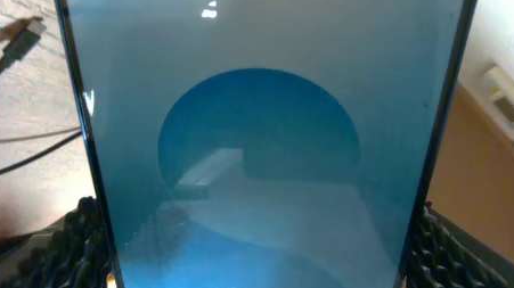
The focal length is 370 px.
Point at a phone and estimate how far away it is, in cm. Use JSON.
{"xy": [263, 23], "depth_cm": 7.3}
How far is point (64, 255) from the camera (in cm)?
7.1
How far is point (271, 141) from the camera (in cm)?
8.2
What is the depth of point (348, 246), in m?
0.092
